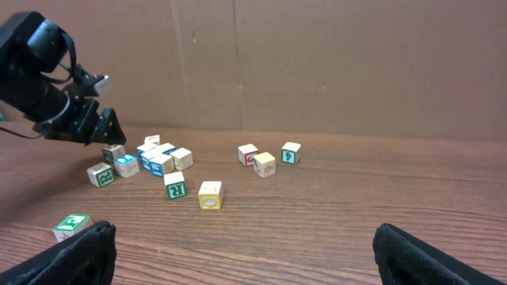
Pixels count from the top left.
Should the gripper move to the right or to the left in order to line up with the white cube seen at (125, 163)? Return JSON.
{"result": "left"}
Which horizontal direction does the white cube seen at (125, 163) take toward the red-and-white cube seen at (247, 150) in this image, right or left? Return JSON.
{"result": "right"}
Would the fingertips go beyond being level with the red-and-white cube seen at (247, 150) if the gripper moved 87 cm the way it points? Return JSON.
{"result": true}
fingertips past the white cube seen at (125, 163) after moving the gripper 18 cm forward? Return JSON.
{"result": false}
